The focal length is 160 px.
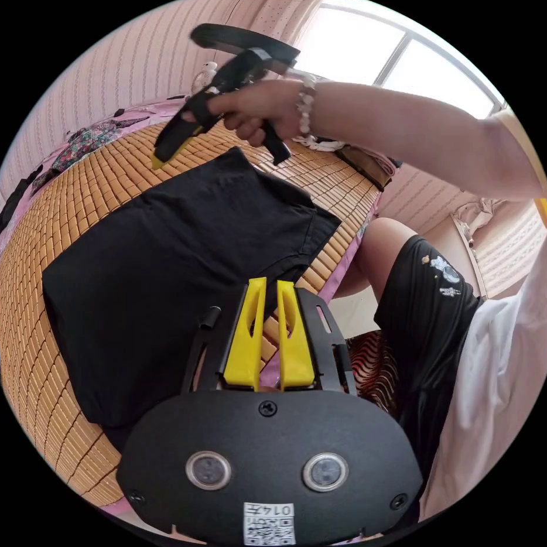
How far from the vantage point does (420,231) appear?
1.203m

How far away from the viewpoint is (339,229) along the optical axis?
12.63 inches

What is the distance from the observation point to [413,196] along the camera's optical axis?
41.94 inches

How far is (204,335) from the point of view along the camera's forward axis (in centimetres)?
7.5

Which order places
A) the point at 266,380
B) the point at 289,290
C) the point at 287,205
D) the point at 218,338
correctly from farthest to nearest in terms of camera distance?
the point at 287,205, the point at 266,380, the point at 289,290, the point at 218,338

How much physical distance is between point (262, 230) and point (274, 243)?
30mm

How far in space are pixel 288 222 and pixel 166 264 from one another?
7.90 inches

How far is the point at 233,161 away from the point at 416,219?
68.17 inches

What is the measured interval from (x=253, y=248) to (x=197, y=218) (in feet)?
0.339

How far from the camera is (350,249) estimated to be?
33.3cm

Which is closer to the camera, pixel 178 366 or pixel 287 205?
pixel 178 366

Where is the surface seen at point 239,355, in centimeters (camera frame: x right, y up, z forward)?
(-1.5, -3.7, 6.8)

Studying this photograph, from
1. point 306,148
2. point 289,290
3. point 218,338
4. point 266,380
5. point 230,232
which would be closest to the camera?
point 218,338

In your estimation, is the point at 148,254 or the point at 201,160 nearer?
the point at 148,254

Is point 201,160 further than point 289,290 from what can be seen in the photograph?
Yes

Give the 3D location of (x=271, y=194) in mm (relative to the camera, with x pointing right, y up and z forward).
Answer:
(-4, 154, 298)

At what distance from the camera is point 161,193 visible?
0.792 ft

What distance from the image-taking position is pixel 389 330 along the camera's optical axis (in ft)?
0.904

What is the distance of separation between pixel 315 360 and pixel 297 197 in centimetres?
30.2

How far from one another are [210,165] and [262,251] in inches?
10.12

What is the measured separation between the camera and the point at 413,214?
1.173 metres

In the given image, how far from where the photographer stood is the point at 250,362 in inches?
2.57

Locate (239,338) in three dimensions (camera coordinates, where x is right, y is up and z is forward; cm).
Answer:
(-1.7, -3.2, 7.5)
